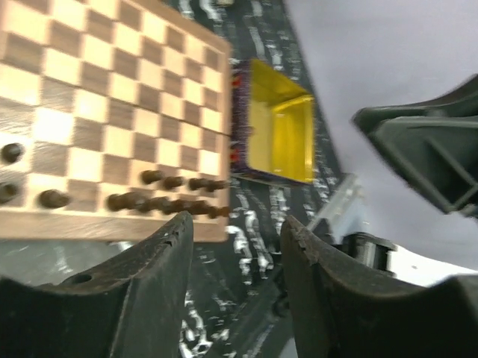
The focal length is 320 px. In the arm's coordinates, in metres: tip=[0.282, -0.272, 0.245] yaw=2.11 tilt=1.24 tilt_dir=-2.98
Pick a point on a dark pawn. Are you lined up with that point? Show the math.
Dark pawn: pixel (54, 199)
Spot straight below the gripper: (69, 231)
Offset right in the picture ≈ -0.023 m
Offset up in the picture ≈ 0.024 m
Picture right, in the arm's axes = (cos(yaw), sin(yaw)) = (cos(2.11), sin(2.11)) = (-0.513, 0.858)
Picture up, in the arm's axes = (-sin(yaw), cos(yaw)) = (-0.858, -0.513)
Move = offset right × picture right + offset up × picture up = -0.023 × (-0.513, 0.858) + 0.024 × (-0.858, -0.513) = (-0.009, -0.032) m
New position = tip + move = (0.282, -0.272) + (-0.009, -0.032) = (0.273, -0.304) m
Length of the move = √((-0.009)² + (-0.032)²) = 0.033 m
Lined up (within 0.02 m)? 0.033 ≥ 0.02, so no
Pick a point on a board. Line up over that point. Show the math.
Board: pixel (93, 85)
Spot straight below the gripper: (69, 231)
Offset right in the picture ≈ 0.007 m
Offset up in the picture ≈ 0.144 m
Picture right, in the arm's axes = (cos(yaw), sin(yaw)) = (cos(2.11), sin(2.11)) = (-0.513, 0.858)
Picture up, in the arm's axes = (-sin(yaw), cos(yaw)) = (-0.858, -0.513)
Move = offset right × picture right + offset up × picture up = 0.007 × (-0.513, 0.858) + 0.144 × (-0.858, -0.513) = (-0.127, -0.068) m
New position = tip + move = (0.282, -0.272) + (-0.127, -0.068) = (0.155, -0.340) m
Length of the move = √((-0.127)² + (-0.068)²) = 0.144 m
Lined up to begin with (within 0.02 m)? 0.144 ≥ 0.02, so no
